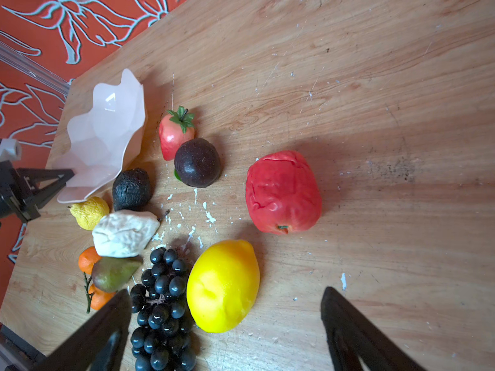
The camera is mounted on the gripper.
Keeping the camera still, which direction would the smooth yellow lemon @ (88, 211) have to move to be centred left-to-right in the image? Answer left or right.
right
Going by the image alone, is the red wrinkled fruit @ (284, 201) on the right or the left of the smooth yellow lemon @ (88, 211)?
right
When the red wrinkled fruit @ (284, 201) is the comparison point, does the smooth yellow lemon @ (88, 211) sit farther from the camera or closer to it?
farther
In terms of the image's left and right, which way does the large lemon @ (224, 279) go to reach the smooth yellow lemon @ (88, 211)?
left
Does the large lemon @ (224, 279) exceed the width that fits between gripper fingers opened to 10 cm? Reply YES or NO.
NO
Estimate the width of the red wrinkled fruit @ (284, 201): is it below 4 cm? Reply YES or NO.
NO
which direction in depth does the smooth yellow lemon @ (88, 211) travel to get to the large lemon @ (224, 279): farther from the camera or closer to it?
closer
